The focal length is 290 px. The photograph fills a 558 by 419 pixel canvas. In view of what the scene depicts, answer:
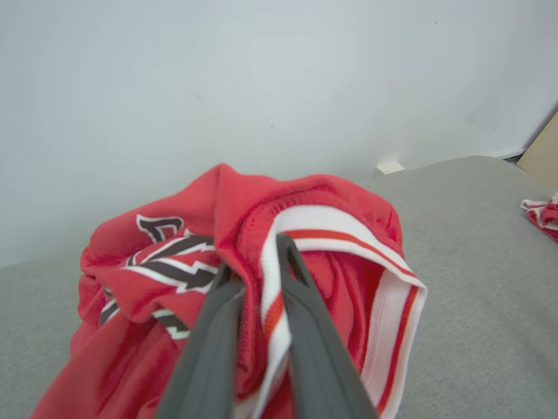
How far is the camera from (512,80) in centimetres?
92.1

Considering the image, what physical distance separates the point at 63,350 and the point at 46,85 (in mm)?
374

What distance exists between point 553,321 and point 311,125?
52.3 cm

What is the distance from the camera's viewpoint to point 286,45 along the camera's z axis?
1.695 feet

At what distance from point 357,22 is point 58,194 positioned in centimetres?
65.9

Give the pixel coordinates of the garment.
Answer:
(331,232)

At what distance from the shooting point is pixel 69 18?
350 mm

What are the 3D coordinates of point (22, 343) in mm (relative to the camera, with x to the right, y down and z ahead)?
(-243, 128, 249)

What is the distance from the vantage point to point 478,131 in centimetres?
103.5

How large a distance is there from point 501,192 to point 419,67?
35.2 cm

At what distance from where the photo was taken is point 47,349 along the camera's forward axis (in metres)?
0.25

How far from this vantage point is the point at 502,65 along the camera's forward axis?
2.769ft

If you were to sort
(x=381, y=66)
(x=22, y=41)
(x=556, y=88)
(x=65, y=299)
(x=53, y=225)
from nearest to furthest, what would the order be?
(x=65, y=299) → (x=22, y=41) → (x=53, y=225) → (x=381, y=66) → (x=556, y=88)

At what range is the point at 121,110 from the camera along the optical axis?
18.11 inches

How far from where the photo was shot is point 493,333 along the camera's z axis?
31.8 cm

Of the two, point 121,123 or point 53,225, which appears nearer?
point 121,123

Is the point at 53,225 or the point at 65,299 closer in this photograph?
the point at 65,299

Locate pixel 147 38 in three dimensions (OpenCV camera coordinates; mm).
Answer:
(-199, -259, 410)
